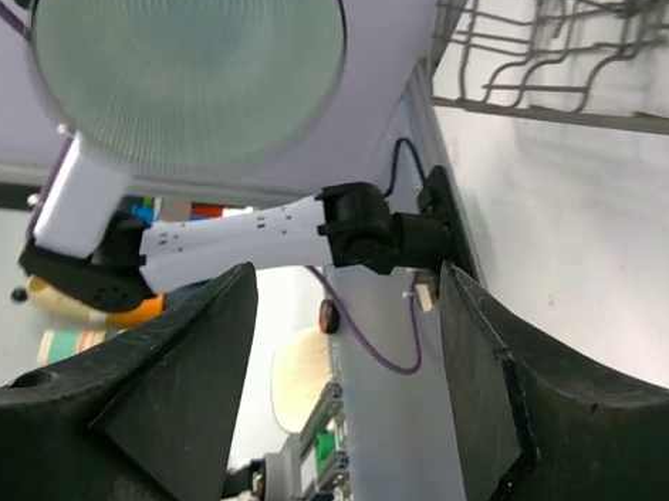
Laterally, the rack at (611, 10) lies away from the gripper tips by 19 cm to the right.
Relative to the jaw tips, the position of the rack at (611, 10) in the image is higher.
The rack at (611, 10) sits 42 cm from the camera.
